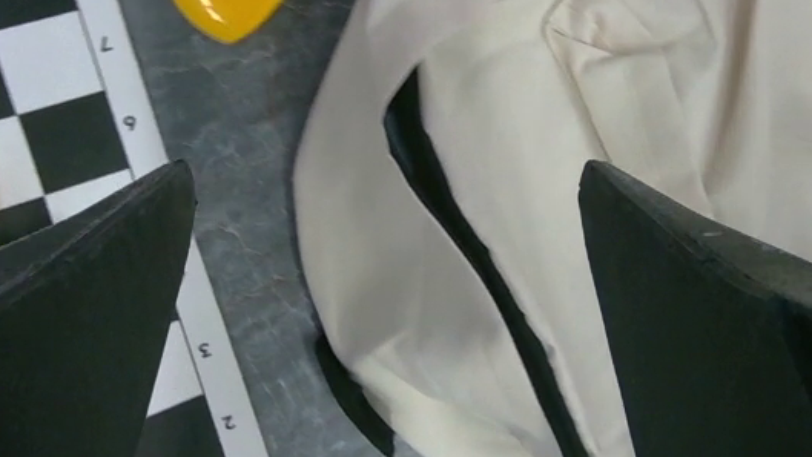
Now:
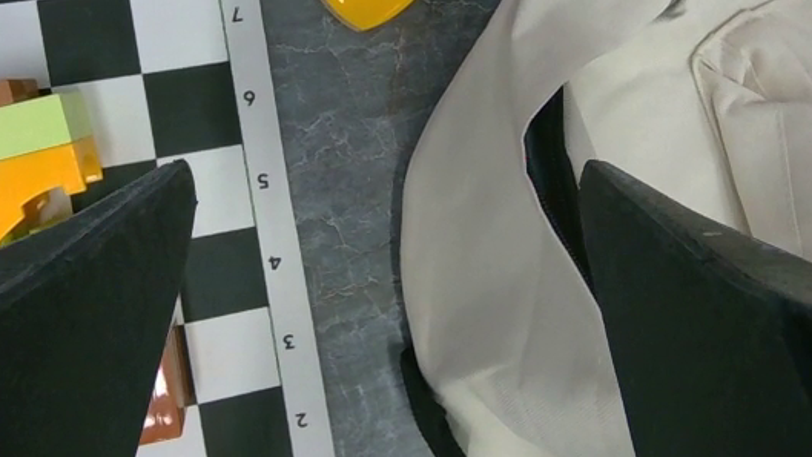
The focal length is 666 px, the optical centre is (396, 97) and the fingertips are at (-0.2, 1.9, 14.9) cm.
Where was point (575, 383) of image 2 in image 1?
[465, 336]
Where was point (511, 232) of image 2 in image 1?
[393, 213]
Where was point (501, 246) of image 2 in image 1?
[386, 227]
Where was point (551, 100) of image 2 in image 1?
[405, 84]
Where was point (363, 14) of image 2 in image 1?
[229, 27]
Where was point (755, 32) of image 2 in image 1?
out of view
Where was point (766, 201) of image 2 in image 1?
[626, 145]
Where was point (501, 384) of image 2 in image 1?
[403, 351]
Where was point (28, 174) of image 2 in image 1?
out of view
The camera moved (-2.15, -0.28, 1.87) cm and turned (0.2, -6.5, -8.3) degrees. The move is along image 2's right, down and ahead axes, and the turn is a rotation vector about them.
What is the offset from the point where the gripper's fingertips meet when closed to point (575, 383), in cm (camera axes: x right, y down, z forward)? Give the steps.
Same point in image 1: (465, 336)
Lens distortion: small
Without the rotation = (465, 336) rotated by (-0.2, 6.5, 8.3) degrees = (506, 355)
Shift in x = 506 - 575 = -69 px
Pixels from centre = 506 - 396 = 110 px
Depth = (focal length × move right - pixels from centre × move ahead) / shift = (666 × (-2.15) - 110 × 1.87) / (-69) = (-1431.9 - 205.7) / (-69) = -1637.6 / (-69) = 23.7 cm
Right of the camera = (x - centre x) × depth / focal length = (575 - 396) × 23.7 / 666 = 6.4 cm
Down from the camera = (y - centre y) × depth / focal length = (383 - 97) × 23.7 / 666 = 10.2 cm
Offset = (right, down, depth) - fingertips = (6.4, 10.2, 23.7) - (-0.2, 1.9, 14.9) = (6.6, 8.3, 8.8) cm
Between the fingers? no
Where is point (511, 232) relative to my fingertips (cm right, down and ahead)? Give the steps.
Same point in image 1: (393, 213)
Lens distortion: small
Without the rotation = (393, 213) rotated by (-0.2, 6.5, 8.3) degrees = (452, 220)
Shift in x = 452 - 511 = -59 px
Pixels from centre = 452 - 396 = 56 px
Depth = (focal length × move right - pixels from centre × move ahead) / shift = (666 × (-2.15) - 56 × 1.87) / (-59) = (-1431.9 - 104.72) / (-59) = -1536.62 / (-59) = 26.0 cm
Right of the camera = (x - centre x) × depth / focal length = (511 - 396) × 26.0 / 666 = 4.5 cm
Down from the camera = (y - centre y) × depth / focal length = (232 - 97) × 26.0 / 666 = 5.3 cm
Offset = (right, down, depth) - fingertips = (4.5, 5.3, 26.0) - (-0.2, 1.9, 14.9) = (4.7, 3.4, 11.1) cm
Between the fingers? no
